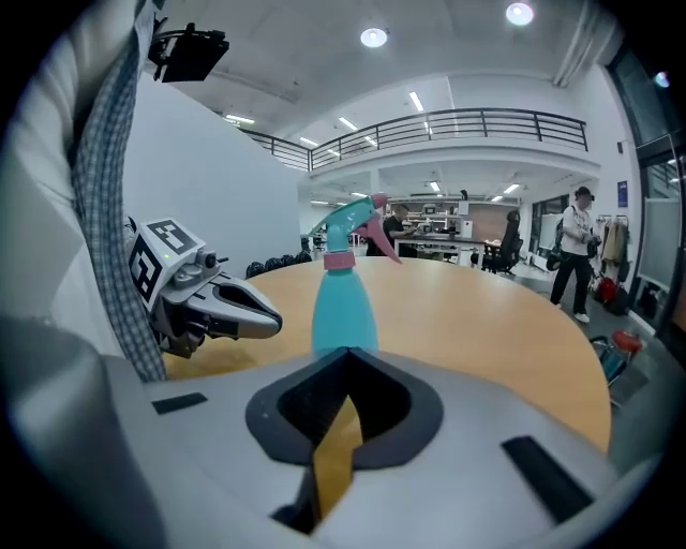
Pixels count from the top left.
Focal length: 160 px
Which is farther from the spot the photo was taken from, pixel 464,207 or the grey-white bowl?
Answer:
not in this picture
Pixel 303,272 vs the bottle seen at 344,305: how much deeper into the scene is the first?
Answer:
1.6 ft
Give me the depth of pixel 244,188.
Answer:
6.8 ft
